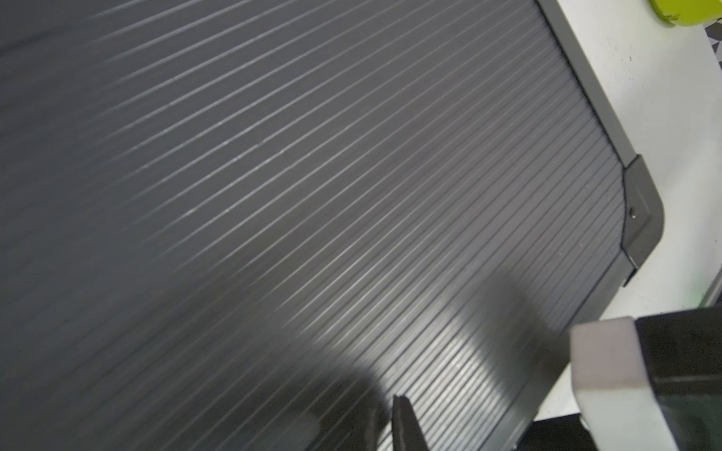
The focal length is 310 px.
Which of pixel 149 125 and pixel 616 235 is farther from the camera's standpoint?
pixel 616 235

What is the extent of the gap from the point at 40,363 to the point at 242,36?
0.100 meters

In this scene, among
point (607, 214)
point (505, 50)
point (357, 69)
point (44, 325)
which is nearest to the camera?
point (44, 325)

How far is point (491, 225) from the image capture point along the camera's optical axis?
0.445ft

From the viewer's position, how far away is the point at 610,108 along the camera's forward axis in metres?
0.176

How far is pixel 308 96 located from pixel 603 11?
1.152 ft

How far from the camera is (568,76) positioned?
16.5 centimetres

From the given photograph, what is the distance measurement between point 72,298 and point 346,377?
3.27 inches

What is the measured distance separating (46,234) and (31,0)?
57 mm

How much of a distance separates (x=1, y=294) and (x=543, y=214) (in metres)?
0.186

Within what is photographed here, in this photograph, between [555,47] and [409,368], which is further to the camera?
[555,47]

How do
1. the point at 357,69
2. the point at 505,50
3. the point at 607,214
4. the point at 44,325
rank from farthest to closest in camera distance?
the point at 607,214 > the point at 505,50 > the point at 357,69 > the point at 44,325

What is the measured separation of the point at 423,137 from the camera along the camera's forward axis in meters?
0.124

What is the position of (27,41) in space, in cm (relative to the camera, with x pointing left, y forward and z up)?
(8.5, 7.5, 4.4)

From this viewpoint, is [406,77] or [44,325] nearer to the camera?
[44,325]

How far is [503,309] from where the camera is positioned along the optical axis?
134 millimetres

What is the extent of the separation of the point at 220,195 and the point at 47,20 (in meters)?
0.060

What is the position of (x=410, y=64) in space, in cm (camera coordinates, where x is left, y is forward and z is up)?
(-2.0, 12.3, 6.1)

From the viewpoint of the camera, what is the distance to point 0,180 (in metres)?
0.071

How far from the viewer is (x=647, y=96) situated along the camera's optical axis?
31.4 cm

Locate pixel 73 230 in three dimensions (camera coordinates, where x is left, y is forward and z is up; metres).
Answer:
(0.074, 0.076, -0.001)

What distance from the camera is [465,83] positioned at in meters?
0.132

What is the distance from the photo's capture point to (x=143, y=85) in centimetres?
8.5
